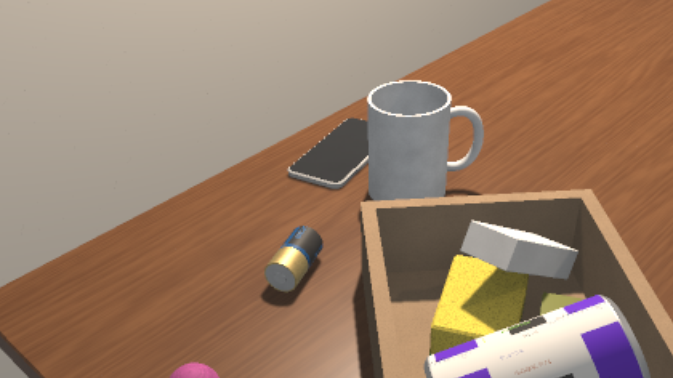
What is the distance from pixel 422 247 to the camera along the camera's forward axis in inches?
26.62

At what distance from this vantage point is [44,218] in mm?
947

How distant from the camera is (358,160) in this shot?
33.64 inches

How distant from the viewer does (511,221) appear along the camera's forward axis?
66.6cm

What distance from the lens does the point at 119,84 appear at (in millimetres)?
966

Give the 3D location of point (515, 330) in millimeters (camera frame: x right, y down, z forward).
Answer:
(110, 89, 468)

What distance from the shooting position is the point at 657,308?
21.03 inches

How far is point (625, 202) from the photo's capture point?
2.560 ft

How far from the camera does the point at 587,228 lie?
64.3cm

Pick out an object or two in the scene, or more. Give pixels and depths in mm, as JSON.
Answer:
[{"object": "block", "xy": [518, 250], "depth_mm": 564}, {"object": "battery", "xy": [294, 258], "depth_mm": 667}, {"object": "can", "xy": [537, 375], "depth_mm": 443}, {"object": "sponge", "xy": [476, 303], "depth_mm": 593}]
